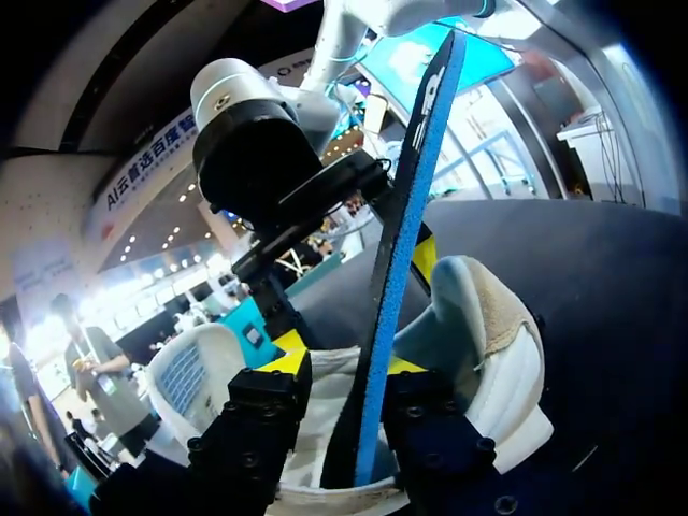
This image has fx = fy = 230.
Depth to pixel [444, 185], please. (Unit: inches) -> About 144.9 in
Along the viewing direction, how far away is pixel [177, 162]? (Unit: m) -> About 4.495 m
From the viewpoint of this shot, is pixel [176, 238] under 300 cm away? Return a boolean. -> False
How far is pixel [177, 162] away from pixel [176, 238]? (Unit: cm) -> About 223.2 cm
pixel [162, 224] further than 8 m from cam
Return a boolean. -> False
